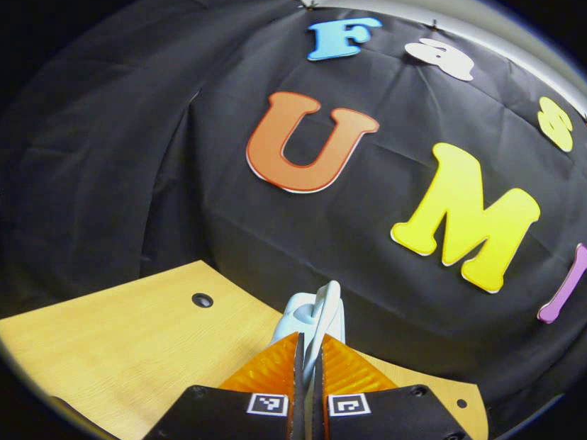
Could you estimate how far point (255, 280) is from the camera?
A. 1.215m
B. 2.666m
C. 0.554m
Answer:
C. 0.554m
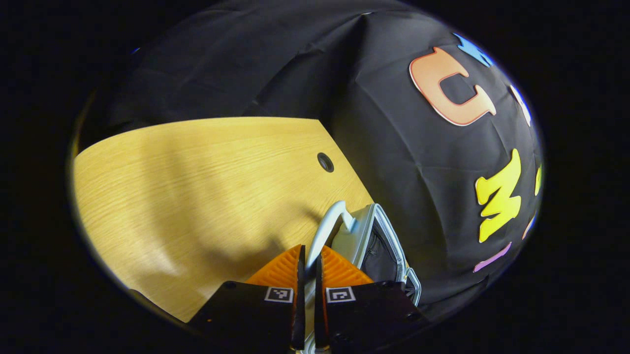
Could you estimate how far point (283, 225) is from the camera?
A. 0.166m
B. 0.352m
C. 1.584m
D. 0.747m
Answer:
A. 0.166m
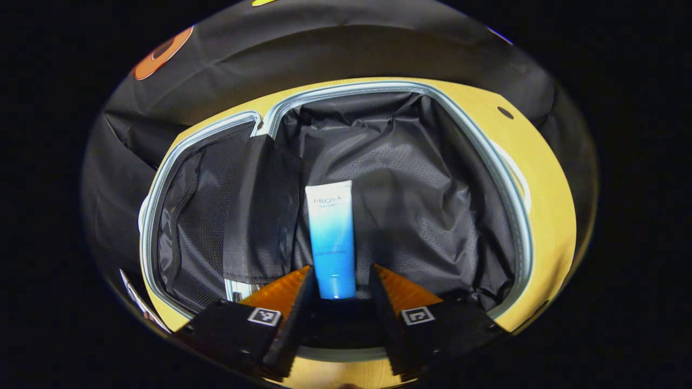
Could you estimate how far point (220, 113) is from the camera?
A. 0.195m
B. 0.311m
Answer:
B. 0.311m
